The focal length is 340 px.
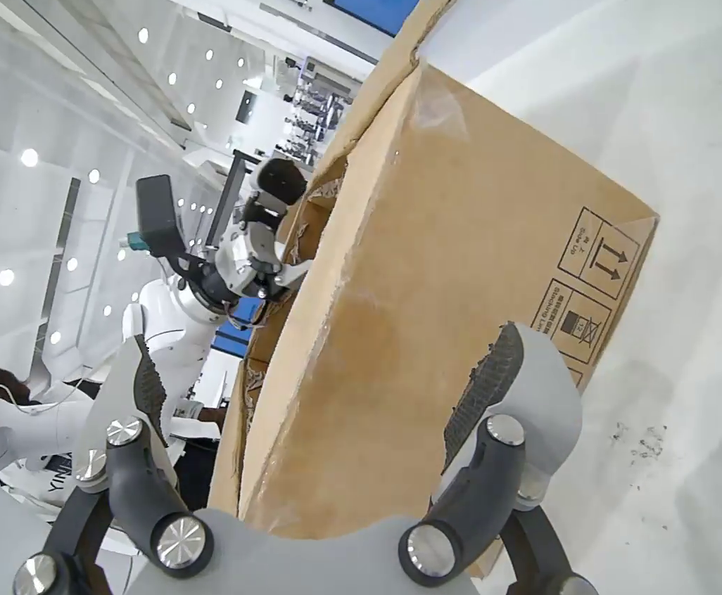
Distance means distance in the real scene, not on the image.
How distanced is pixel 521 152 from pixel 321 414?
180 mm

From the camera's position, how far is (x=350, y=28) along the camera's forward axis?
12.726ft

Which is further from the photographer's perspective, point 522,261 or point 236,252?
point 236,252

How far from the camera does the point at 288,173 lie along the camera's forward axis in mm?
356

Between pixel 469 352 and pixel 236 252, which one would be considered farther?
pixel 236 252

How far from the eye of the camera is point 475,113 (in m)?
0.186

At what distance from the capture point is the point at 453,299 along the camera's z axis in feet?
0.626

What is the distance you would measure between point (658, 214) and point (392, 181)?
0.164 metres

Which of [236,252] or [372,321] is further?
[236,252]

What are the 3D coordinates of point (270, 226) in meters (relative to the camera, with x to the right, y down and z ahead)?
(-0.107, -0.078, 0.372)

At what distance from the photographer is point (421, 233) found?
183 mm

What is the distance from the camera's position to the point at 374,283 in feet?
0.584

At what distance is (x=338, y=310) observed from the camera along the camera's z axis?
0.571 ft

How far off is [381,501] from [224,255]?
0.892ft

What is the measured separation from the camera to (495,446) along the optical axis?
82 mm

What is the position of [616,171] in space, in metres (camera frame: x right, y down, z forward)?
(0.169, -0.084, 0.240)

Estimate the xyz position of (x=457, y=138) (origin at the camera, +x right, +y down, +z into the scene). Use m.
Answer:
(0.048, -0.081, 0.184)

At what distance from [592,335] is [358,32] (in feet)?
15.688

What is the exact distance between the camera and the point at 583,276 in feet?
0.688

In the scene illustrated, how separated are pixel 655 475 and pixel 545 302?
0.321ft

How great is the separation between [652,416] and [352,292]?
0.163m
